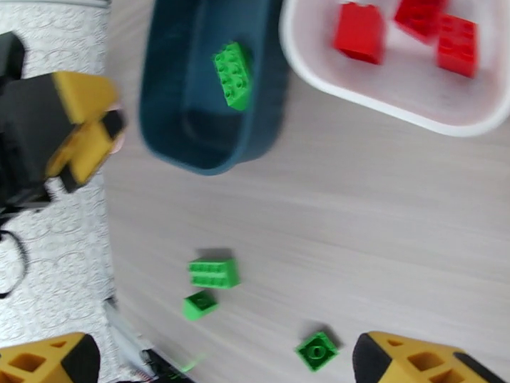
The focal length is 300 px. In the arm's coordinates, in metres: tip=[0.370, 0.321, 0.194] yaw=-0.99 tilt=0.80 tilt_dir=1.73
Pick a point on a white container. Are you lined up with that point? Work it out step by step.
White container: pixel (448, 103)
Going straight down, the gripper lands at: (387, 236)
Gap right in the picture ≈ 0.049 m
Gap up in the picture ≈ 0.106 m
Picture right, in the arm's axes = (cos(yaw), sin(yaw)) = (cos(-0.99), sin(-0.99)) = (0.549, -0.836)
Picture up, in the arm's axes = (-sin(yaw), cos(yaw)) = (0.836, 0.549)
Move = gap right × picture right + gap up × picture up = 0.049 × (0.549, -0.836) + 0.106 × (0.836, 0.549) = (0.116, 0.017) m
Target = tip + move = (0.370, 0.321) + (0.116, 0.017) = (0.486, 0.338) m
Length of the move = √(0.116² + 0.017²) = 0.117 m
Lined up (within 0.02 m)? 0.117 ≥ 0.02, so no
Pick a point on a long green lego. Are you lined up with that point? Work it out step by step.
Long green lego: pixel (208, 274)
Going straight down, the gripper lands at: (387, 236)
Gap right in the picture ≈ -0.193 m
Gap up in the picture ≈ -0.075 m
Picture right, in the arm's axes = (cos(yaw), sin(yaw)) = (cos(-0.99), sin(-0.99)) = (0.549, -0.836)
Picture up, in the arm's axes = (-sin(yaw), cos(yaw)) = (0.836, 0.549)
Move = gap right × picture right + gap up × picture up = -0.193 × (0.549, -0.836) + (-0.075) × (0.836, 0.549) = (-0.169, 0.120) m
Target = tip + move = (0.370, 0.321) + (-0.169, 0.120) = (0.201, 0.441) m
Length of the move = √((-0.169)² + 0.120²) = 0.207 m
Lined up (within 0.02 m)? 0.207 ≥ 0.02, so no
